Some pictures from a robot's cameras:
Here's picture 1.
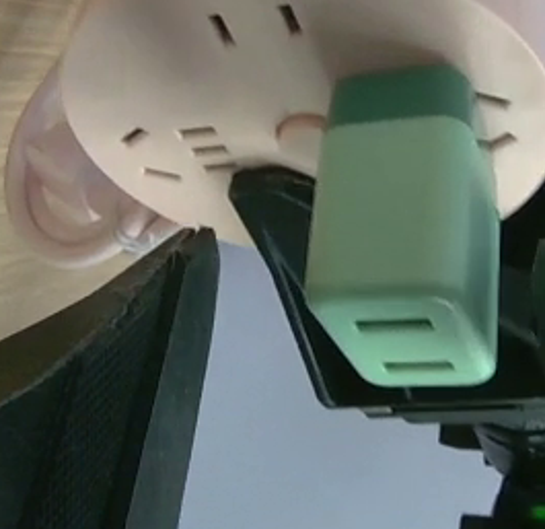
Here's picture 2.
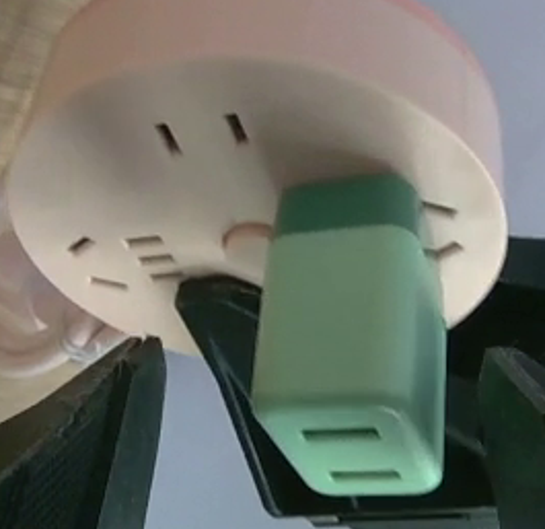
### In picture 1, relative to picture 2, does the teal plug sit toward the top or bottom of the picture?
top

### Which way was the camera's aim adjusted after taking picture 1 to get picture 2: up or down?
up

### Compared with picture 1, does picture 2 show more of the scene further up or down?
up

